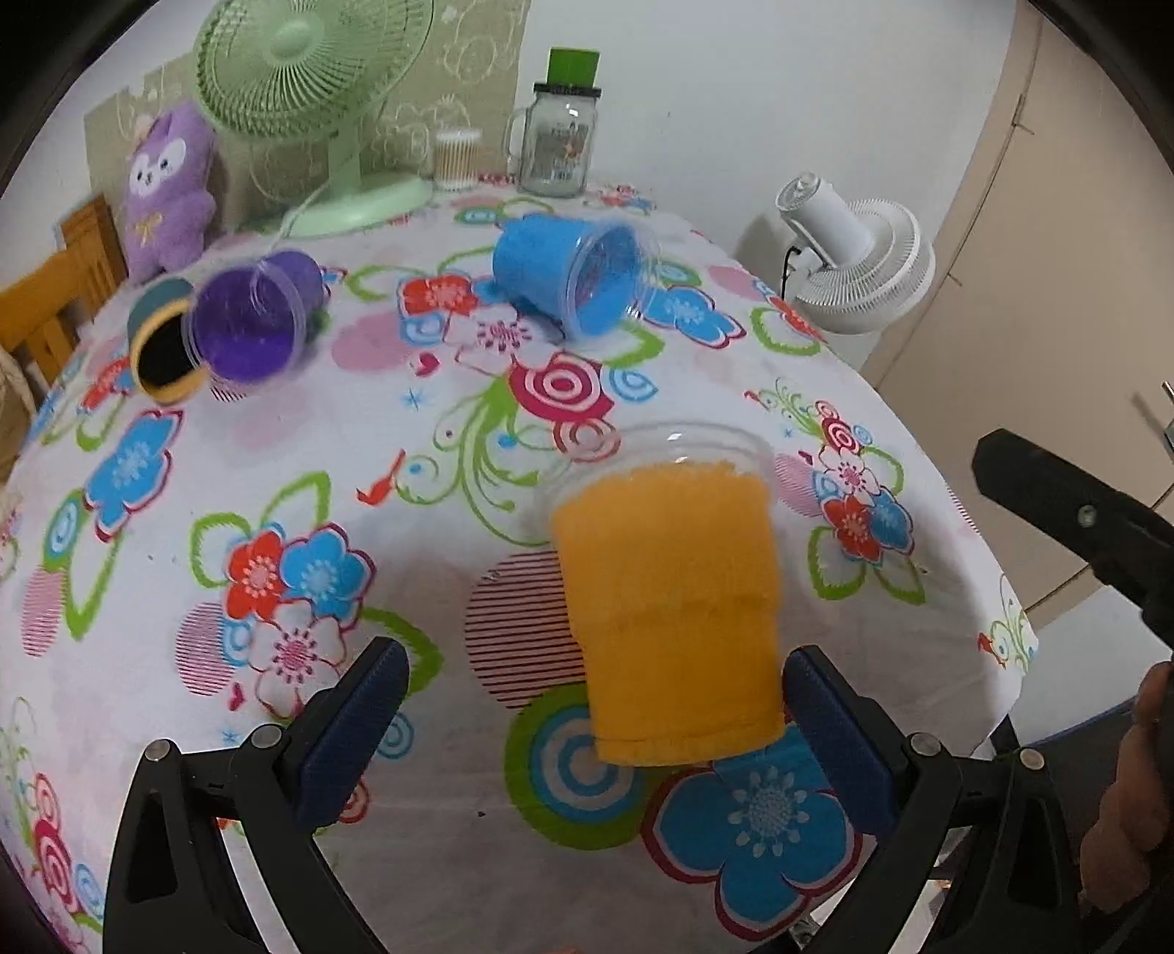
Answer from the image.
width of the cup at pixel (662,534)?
About 5.7 cm.
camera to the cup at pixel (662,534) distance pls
About 10.7 cm.
